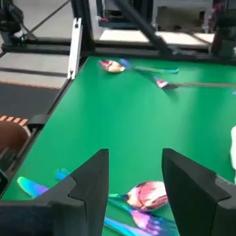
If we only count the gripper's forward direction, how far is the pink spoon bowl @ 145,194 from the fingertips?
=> 5.5 in
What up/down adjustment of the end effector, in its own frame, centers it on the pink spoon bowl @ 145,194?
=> Down by 5.6 in
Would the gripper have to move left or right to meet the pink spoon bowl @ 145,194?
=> Right
